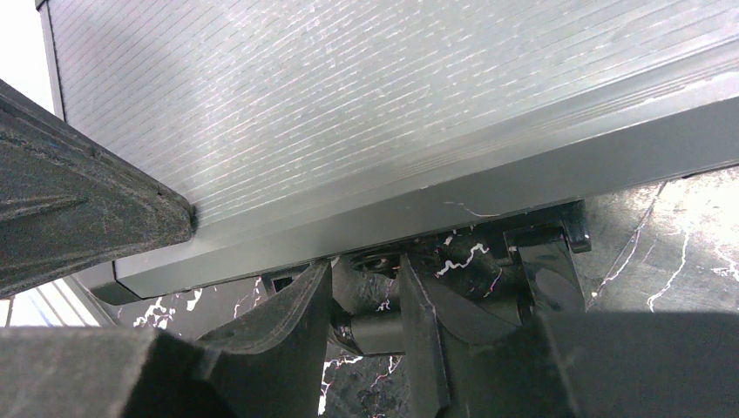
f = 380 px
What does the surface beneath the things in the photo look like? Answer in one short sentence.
It is a dark, marble-patterned surface with white veins.

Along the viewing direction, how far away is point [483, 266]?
Roughly 189 millimeters

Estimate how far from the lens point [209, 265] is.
Roughly 146 millimeters

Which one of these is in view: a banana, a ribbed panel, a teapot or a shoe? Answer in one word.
Panel

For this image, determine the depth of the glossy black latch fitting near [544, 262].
Roughly 142 millimeters

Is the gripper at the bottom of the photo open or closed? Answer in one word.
Open

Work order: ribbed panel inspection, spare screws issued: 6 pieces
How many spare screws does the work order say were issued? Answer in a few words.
6 pieces

